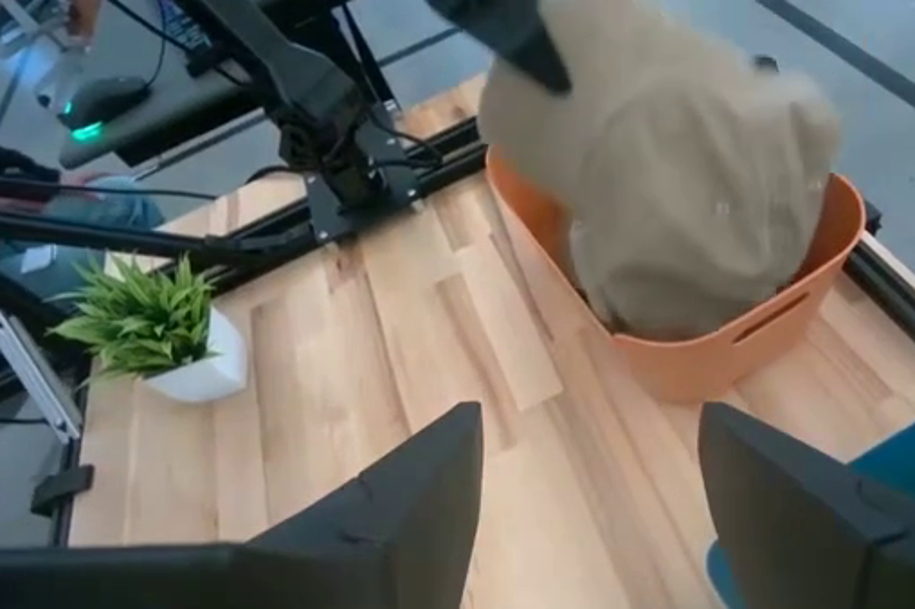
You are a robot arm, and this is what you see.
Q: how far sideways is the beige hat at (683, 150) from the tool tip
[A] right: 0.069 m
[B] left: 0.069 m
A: [A]
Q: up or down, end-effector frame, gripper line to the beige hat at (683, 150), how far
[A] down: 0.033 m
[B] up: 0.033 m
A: [B]
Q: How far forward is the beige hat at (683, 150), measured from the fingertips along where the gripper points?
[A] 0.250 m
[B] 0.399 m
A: [A]
